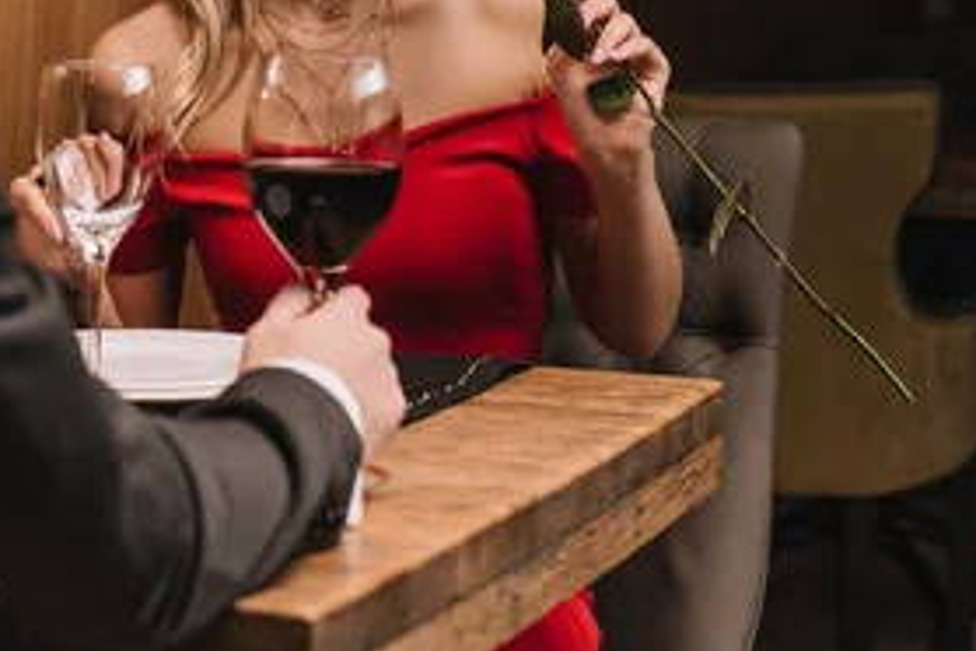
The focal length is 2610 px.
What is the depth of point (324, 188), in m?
1.77
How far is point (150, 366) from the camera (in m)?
1.91
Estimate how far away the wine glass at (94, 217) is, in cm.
185.1
